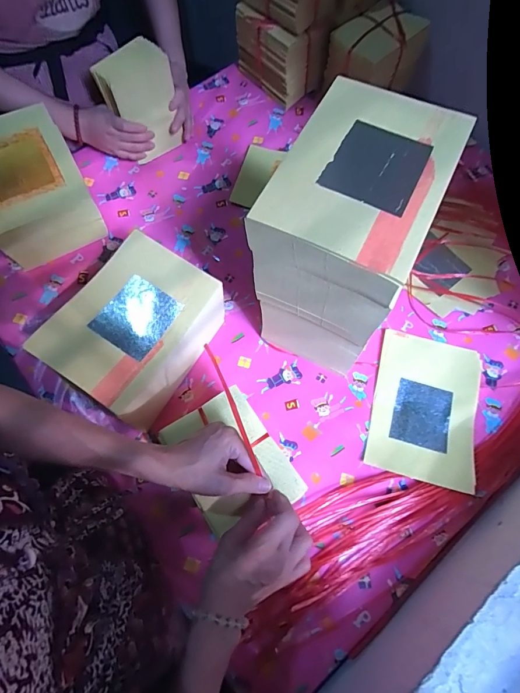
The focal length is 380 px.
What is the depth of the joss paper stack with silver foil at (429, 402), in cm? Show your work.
Edges: (442, 342), (419, 481)
Actual span ~ 23.0 cm
Span in the image = sqrt((442 - 419)**2 + (481 - 342)**2) = 141 px
Distance = focal length * actual span / span in the image = 380 * 23.0 / 141 = 62.0 cm
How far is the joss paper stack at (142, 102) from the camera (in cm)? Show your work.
Edges: (120, 48), (174, 148)
Actual span ~ 22.0 cm
Span in the image = sqrt((174 - 120)**2 + (148 - 48)**2) = 114 px
Distance = focal length * actual span / span in the image = 380 * 22.0 / 114 = 73.3 cm
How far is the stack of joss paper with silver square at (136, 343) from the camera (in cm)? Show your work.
Edges: (177, 255), (80, 390)
Actual span ~ 25.7 cm
Span in the image = sqrt((177 - 80)**2 + (390 - 255)**2) = 166 px
Distance = focal length * actual span / span in the image = 380 * 25.7 / 166 = 58.8 cm
